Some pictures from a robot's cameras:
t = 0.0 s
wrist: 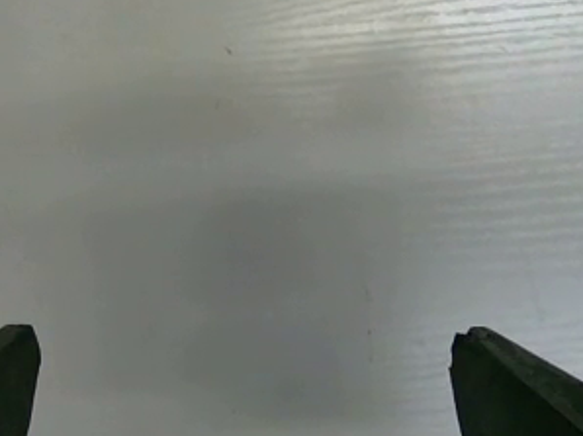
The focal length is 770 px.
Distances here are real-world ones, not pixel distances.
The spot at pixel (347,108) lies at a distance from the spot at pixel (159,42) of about 73 mm.
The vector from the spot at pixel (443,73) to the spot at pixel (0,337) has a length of 190 mm.
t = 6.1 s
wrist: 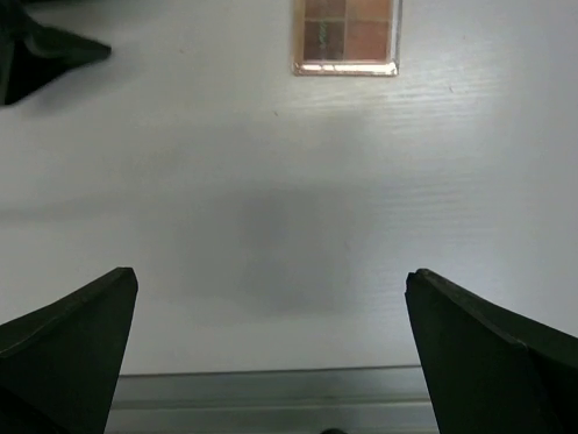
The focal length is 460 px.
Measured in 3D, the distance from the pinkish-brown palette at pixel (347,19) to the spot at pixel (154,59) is 133 mm.
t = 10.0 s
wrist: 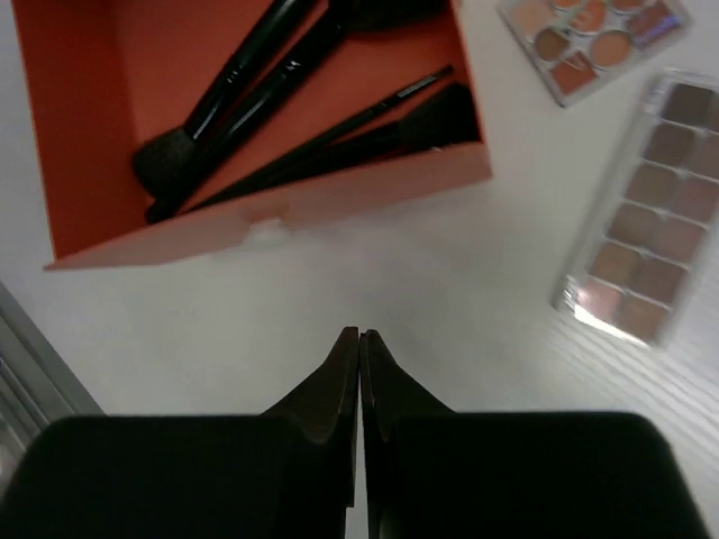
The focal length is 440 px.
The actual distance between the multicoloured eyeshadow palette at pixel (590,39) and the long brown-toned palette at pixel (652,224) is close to 102 mm.
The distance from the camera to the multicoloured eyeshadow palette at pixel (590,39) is 230 mm.
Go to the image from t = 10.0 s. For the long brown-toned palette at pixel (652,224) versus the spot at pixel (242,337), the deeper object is the spot at pixel (242,337).
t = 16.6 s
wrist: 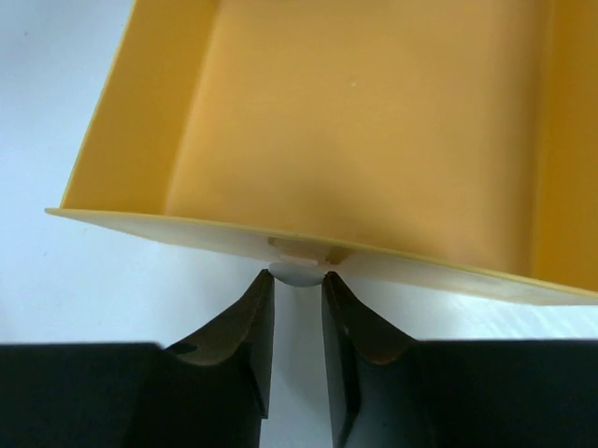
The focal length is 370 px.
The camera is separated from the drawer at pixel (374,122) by 180 mm.
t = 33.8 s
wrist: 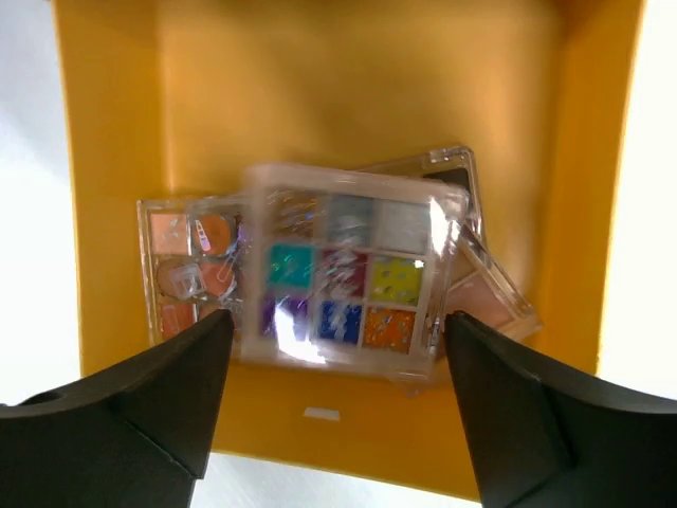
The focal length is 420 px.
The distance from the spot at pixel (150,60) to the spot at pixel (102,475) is 175 mm.
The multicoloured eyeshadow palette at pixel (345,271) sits 147 mm from the camera.
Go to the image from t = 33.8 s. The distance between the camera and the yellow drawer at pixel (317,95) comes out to 183 mm.
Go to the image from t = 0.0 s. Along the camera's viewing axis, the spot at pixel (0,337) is 132 mm out.
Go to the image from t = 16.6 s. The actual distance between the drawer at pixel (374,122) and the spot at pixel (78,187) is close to 132 mm.
